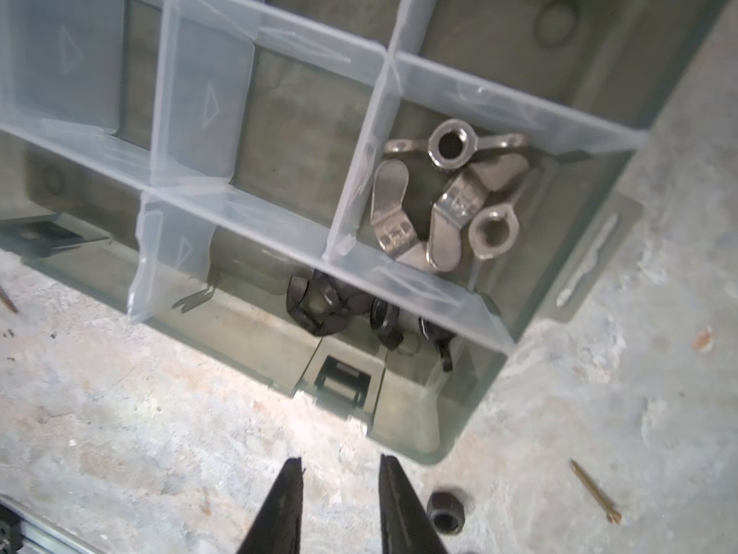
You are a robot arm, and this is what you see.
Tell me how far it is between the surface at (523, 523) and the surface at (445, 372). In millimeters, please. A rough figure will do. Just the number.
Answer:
114
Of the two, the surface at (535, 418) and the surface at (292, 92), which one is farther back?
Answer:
surface at (535, 418)
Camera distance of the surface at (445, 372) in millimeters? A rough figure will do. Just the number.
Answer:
168
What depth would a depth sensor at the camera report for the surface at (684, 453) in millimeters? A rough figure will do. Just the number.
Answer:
169
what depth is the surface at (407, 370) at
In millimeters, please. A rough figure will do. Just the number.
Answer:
180
